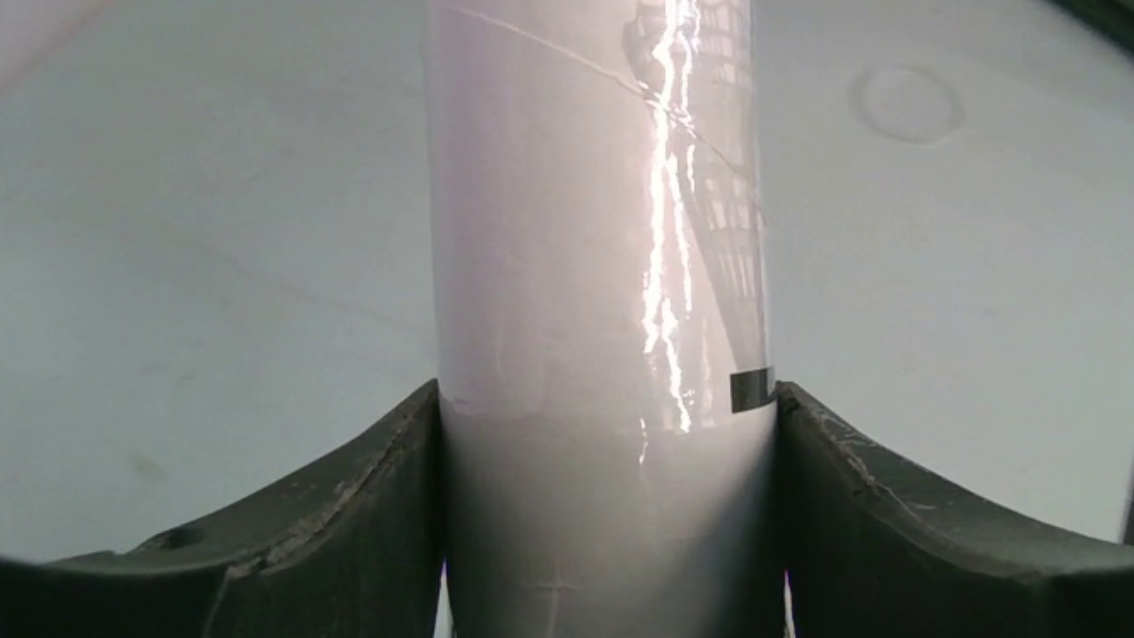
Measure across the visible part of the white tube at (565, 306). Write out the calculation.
True span ≈ 5.3 cm
Opposite edges: (436, 312), (763, 298)
Span in the image = √((763 − 436)² + (312 − 298)²) = 327 px
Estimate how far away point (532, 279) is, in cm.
10.7
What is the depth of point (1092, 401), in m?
0.378
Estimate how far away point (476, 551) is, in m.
0.113
